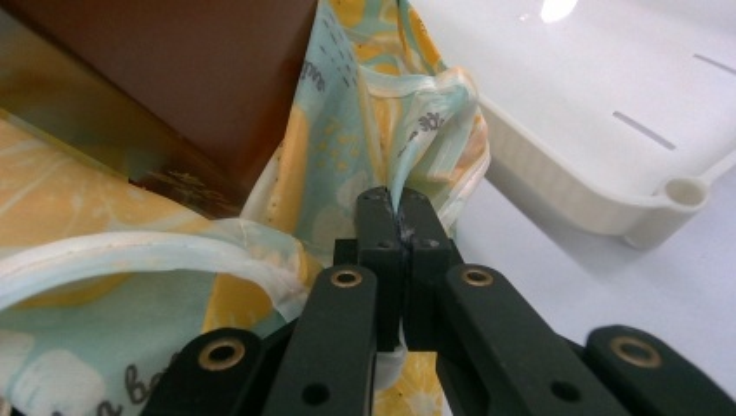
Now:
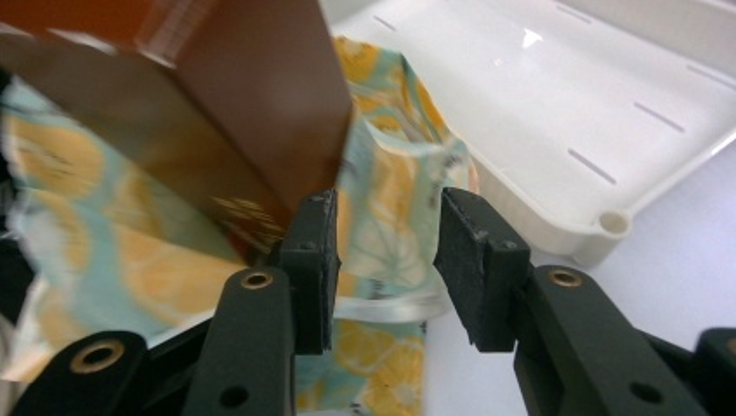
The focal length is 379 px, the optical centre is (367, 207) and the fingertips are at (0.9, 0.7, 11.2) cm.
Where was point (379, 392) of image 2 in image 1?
[391, 402]
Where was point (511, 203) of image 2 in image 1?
[548, 172]
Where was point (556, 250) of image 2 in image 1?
[603, 229]
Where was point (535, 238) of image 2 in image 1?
[577, 214]
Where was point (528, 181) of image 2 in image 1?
[566, 148]
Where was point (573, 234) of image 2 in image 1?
[631, 208]
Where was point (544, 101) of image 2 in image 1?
[581, 57]
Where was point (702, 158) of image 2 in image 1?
out of view
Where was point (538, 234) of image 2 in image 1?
[583, 209]
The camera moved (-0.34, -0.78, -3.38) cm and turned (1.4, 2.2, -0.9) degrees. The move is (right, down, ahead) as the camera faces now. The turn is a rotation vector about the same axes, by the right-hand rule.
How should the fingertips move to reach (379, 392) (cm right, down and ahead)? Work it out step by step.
Match in image 1: (391, 402)
Lens distortion: small
Corrected for the turn = (391, 402) rotated by (-1.4, -2.2, 0.9) degrees = (373, 414)
Parallax in y = 414 - 392 = 22 px
Pixels from centre = 414 - 207 = 207 px
Depth = (focal length * move down - pixels from centre * move ahead) / parallax = (379 * (-0.78) - 207 * (-3.38)) / 22 = (-295.62 - (-699.66)) / 22 = 404.04 / 22 = 18.4 cm
Right of the camera = (x - centre x) * depth / focal length = (379 - 367) * 18.4 / 379 = 0.6 cm
Down from the camera = (y - centre y) * depth / focal length = (392 - 207) * 18.4 / 379 = 9.0 cm
From the fingertips = (right, down, depth) - fingertips = (0.6, 9.0, 18.4) - (0.9, 0.7, 11.2) = (-0.3, 8.3, 7.2) cm
Is that point where the fingertips would close? no
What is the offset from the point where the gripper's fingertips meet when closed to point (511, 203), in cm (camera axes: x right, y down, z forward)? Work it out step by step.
Match in image 1: (548, 172)
Lens distortion: small
Corrected for the turn = (548, 172) rotated by (-1.4, -2.2, 0.9) degrees = (531, 185)
Parallax in x = 531 - 511 = 20 px
Pixels from centre = 531 - 367 = 164 px
Depth = (focal length * move right - pixels from centre * move ahead) / parallax = (379 * (-0.34) - 164 * (-3.38)) / 20 = (-128.86 - (-554.32)) / 20 = 425.46 / 20 = 21.3 cm
Right of the camera = (x - centre x) * depth / focal length = (511 - 367) * 21.3 / 379 = 8.1 cm
Down from the camera = (y - centre y) * depth / focal length = (203 - 207) * 21.3 / 379 = -0.2 cm
From the fingertips = (right, down, depth) - fingertips = (8.1, -0.2, 21.3) - (0.9, 0.7, 11.2) = (7.2, -0.9, 10.1) cm
Is that point where the fingertips would close? no
